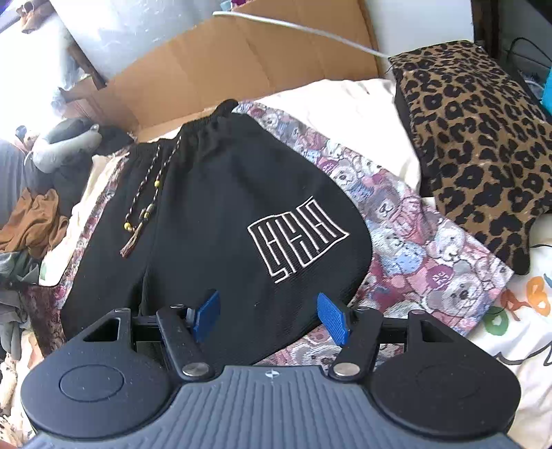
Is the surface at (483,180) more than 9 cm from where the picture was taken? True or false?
true
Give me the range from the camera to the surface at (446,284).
17.1 cm
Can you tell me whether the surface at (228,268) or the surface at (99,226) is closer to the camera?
the surface at (228,268)
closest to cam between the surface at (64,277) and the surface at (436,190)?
the surface at (436,190)
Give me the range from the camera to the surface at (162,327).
7.7 cm
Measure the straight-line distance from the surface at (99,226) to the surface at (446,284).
56.3 cm
